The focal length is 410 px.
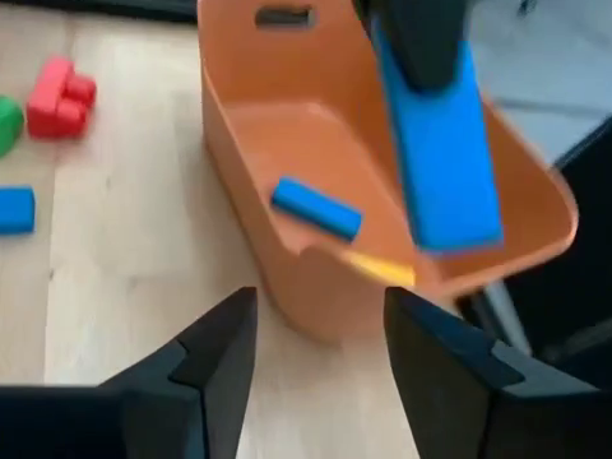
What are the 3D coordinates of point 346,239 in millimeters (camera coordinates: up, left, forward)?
(-8, -32, 343)

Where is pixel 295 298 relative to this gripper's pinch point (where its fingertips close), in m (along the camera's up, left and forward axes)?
(-0.024, 0.011, 0.144)

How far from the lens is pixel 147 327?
25.7 cm

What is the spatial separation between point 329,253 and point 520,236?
0.161m

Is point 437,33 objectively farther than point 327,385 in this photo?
No

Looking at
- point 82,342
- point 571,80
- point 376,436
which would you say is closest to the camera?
point 82,342

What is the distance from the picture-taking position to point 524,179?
0.290m

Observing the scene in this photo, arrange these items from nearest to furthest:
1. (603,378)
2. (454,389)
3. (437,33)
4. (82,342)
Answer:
(454,389), (437,33), (82,342), (603,378)

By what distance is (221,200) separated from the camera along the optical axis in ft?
1.085

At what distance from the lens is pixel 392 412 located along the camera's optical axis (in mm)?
276

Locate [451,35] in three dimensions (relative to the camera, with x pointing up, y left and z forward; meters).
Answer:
(0.055, -0.041, 0.119)

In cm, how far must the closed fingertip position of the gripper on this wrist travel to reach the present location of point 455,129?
6.5

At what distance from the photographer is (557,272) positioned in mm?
1308

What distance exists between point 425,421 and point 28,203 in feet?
0.922

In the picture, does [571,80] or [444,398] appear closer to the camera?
[444,398]

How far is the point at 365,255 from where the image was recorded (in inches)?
13.50

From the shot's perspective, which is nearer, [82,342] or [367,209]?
[82,342]

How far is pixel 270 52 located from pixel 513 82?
97.40 inches

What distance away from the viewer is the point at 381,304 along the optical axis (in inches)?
8.53

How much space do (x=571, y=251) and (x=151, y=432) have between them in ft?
4.821

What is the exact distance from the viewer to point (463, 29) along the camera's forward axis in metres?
0.120

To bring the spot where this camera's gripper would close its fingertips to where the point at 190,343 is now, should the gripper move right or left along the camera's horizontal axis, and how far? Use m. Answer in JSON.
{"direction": "left", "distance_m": 0.024}

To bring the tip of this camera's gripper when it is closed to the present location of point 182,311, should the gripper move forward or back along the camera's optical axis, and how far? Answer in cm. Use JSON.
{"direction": "forward", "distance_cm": 16.0}

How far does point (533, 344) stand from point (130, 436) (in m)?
1.573

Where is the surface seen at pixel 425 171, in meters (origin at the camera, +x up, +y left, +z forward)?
(0.017, -0.035, 0.124)

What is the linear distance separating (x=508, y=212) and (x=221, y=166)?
215 millimetres

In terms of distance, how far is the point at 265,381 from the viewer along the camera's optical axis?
26.1cm
